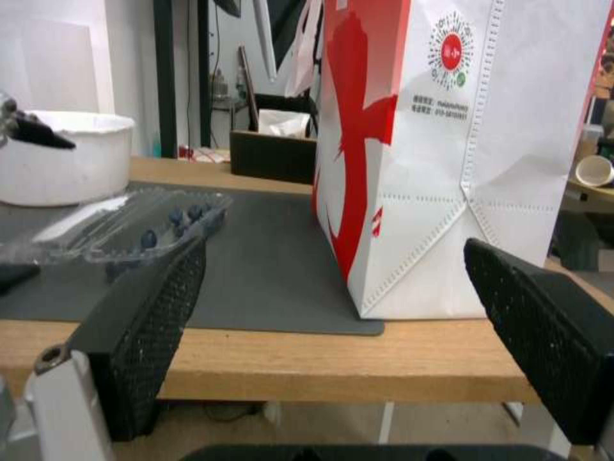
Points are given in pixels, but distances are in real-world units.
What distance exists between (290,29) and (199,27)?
0.373 m

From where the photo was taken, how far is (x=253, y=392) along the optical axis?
9.54 inches

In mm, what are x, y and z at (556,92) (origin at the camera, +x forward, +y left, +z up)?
(268, -220, 92)

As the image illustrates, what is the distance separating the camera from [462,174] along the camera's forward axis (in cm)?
28.1

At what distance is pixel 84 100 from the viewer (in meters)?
0.742

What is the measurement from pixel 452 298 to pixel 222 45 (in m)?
2.679

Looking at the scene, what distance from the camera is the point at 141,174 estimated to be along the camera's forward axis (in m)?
0.671

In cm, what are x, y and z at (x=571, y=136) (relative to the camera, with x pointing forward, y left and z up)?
(27.9, -24.3, 6.6)

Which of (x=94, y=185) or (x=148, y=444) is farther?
(x=148, y=444)

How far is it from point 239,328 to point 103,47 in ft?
2.464

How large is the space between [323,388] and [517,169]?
0.762 ft

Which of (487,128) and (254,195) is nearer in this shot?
(487,128)

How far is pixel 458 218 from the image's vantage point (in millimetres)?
291

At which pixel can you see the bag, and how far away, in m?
(448,159), 0.274 m

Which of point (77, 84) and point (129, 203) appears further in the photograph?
point (77, 84)

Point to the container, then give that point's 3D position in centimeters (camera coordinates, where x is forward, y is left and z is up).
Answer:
(147, 234), at (39.2, 20.2, -0.2)

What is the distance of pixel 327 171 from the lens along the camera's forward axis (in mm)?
392

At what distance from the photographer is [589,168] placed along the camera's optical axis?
40.29 inches

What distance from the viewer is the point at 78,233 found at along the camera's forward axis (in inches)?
15.74
